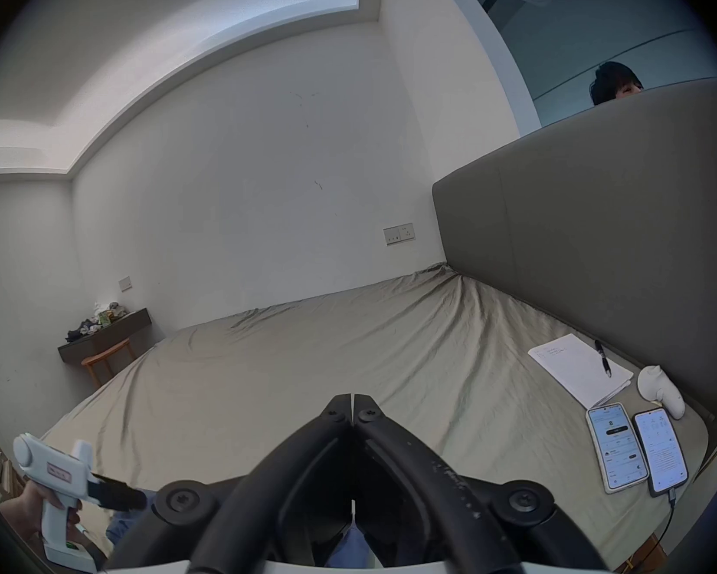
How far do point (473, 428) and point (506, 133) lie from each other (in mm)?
829

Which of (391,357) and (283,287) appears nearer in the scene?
(391,357)

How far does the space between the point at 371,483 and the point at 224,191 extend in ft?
5.53

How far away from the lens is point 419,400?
0.45m

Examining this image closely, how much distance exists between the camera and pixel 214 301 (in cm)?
150.9

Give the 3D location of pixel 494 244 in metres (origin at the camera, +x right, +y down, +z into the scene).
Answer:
(0.491, -0.156, 0.799)

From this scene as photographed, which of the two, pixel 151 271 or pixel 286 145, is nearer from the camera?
pixel 286 145

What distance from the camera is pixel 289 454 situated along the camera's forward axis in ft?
0.20

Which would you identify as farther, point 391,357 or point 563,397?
point 391,357

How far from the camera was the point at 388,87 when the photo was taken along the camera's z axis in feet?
4.00

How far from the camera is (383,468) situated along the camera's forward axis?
0.07 m

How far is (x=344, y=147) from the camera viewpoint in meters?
1.31

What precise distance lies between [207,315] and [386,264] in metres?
1.28

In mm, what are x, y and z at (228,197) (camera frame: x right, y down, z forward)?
(-824, -570, 1360)

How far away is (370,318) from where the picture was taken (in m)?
0.95

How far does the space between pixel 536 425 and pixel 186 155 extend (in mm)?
2108

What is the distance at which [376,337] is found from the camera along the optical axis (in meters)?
0.78

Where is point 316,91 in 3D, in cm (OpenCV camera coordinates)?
(-25.9, -122.7, 122.2)

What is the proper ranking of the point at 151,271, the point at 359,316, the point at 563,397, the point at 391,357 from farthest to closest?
the point at 151,271 > the point at 359,316 > the point at 391,357 > the point at 563,397

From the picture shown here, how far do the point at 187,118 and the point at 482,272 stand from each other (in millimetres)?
2105

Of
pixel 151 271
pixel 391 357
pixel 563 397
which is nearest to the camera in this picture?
pixel 563 397

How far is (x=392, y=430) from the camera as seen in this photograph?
0.08 metres

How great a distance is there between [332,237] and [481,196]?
880mm
